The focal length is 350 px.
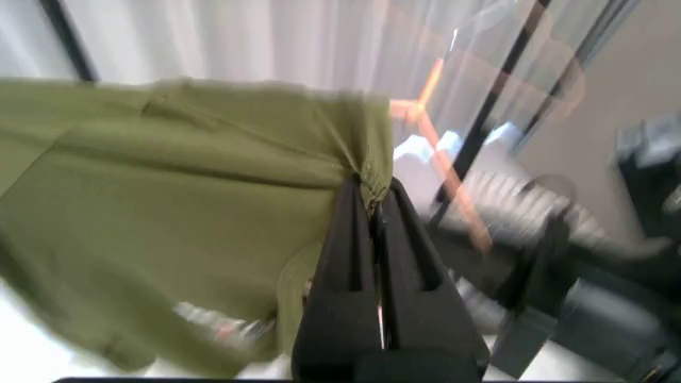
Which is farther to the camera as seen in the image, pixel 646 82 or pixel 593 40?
pixel 593 40

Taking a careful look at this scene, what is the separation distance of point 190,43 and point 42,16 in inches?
14.04

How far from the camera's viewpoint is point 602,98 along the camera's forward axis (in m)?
1.398

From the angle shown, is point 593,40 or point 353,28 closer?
point 353,28

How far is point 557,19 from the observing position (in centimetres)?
146.1

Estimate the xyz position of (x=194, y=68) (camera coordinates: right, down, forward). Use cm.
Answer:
(-46.5, -40.2, 110.2)

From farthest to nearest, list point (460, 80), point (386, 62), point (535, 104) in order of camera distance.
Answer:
1. point (535, 104)
2. point (460, 80)
3. point (386, 62)

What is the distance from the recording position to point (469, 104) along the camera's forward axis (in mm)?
1645

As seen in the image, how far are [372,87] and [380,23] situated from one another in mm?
251

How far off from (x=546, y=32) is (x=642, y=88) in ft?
1.425

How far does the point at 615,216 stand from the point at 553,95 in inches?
23.67

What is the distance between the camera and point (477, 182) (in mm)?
1109

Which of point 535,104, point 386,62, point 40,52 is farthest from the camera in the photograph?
point 535,104

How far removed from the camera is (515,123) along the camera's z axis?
6.290ft

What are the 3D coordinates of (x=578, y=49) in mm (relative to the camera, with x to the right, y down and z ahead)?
(1093, -660, 1563)

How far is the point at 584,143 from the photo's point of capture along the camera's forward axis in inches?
58.50

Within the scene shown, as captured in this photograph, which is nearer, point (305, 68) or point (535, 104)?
point (305, 68)

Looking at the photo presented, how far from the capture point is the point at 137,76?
1.075 metres

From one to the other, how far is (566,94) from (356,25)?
3.385 ft

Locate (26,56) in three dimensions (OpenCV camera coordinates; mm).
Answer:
(-851, -373, 928)

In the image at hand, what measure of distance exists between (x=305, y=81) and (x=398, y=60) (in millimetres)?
369

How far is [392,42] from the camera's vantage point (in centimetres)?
125.8

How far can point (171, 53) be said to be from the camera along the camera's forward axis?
105.6 cm
